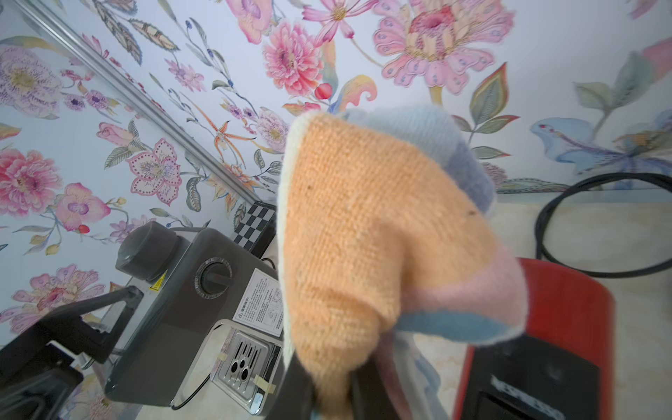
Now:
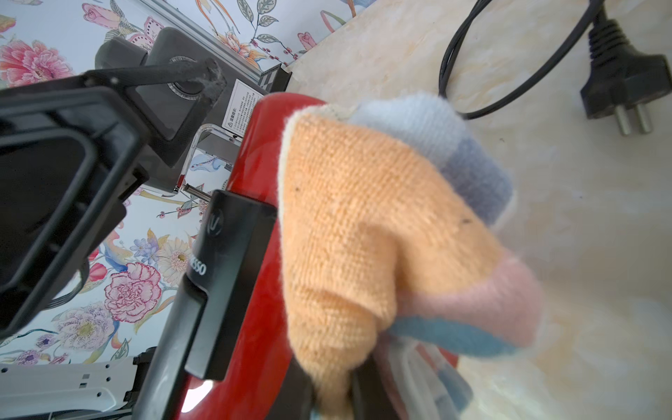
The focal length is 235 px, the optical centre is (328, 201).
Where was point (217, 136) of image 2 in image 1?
[224, 326]
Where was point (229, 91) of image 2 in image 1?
[245, 283]
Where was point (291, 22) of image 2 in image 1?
hidden
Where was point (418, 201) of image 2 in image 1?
moved
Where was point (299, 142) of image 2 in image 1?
moved
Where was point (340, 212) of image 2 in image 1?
moved
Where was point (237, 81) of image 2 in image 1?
[255, 270]
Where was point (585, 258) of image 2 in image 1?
out of view
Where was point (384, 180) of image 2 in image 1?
moved
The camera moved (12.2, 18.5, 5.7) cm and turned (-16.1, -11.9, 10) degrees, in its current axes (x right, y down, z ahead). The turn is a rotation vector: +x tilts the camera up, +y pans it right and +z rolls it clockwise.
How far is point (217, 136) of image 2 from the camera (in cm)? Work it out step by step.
Match in image 1: (224, 326)
Lens distortion: small, but non-square pixels can throw off triangulation
Depth ≈ 37.7 cm
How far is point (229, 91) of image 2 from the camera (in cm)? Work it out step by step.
Match in image 1: (245, 283)
Lens distortion: small, but non-square pixels can throw off triangulation
Depth ≈ 37.6 cm
